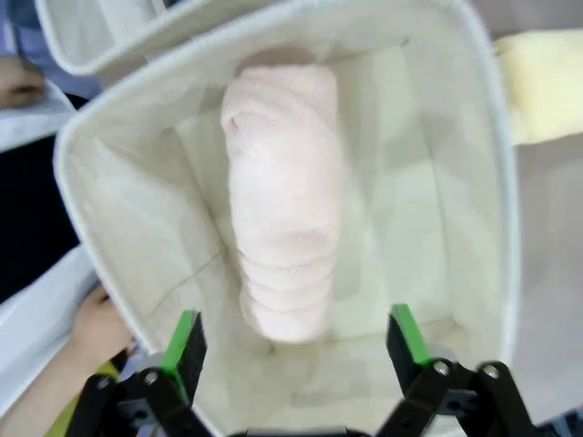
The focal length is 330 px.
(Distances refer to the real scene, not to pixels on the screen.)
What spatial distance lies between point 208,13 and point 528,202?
0.949 feet

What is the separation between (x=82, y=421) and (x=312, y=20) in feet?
0.561

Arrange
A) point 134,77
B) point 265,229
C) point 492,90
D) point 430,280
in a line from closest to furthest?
point 492,90 < point 134,77 < point 265,229 < point 430,280

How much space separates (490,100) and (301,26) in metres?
0.087

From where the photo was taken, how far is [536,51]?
0.144 metres

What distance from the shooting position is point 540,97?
0.149m

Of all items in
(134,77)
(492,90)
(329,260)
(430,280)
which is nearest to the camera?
(492,90)

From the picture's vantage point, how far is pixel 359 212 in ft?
0.889

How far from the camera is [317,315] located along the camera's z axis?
25.2cm

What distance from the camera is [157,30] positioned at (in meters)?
0.136

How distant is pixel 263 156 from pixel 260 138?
0.011 metres

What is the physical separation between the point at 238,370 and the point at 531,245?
304mm

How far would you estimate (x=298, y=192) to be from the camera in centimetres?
20.6

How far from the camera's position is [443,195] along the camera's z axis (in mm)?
249

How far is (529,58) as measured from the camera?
0.145 m

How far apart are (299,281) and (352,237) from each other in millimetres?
73

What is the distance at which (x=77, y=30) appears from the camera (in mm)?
167

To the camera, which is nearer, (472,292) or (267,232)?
(267,232)

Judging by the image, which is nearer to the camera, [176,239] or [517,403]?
[517,403]

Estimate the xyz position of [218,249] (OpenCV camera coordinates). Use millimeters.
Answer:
(-64, 23, 290)

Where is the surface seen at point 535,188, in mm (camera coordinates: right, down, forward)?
(218, -32, 237)

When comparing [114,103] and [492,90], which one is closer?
[492,90]

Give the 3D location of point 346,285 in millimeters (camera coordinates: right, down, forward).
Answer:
(52, 57, 300)
